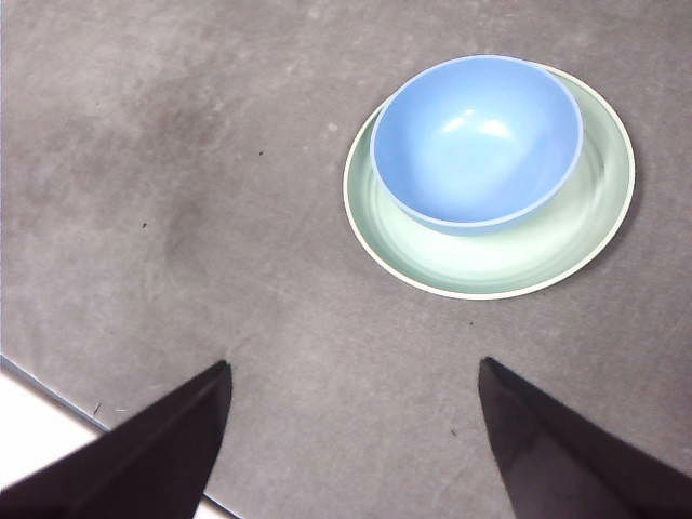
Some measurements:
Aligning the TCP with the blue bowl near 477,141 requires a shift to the right.
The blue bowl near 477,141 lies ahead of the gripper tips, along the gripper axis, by 28.6 centimetres.
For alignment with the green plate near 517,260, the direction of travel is right.
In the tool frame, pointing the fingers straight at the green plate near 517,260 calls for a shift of 11.1 centimetres to the right and 5.0 centimetres down.
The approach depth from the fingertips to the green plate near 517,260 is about 20.8 centimetres.
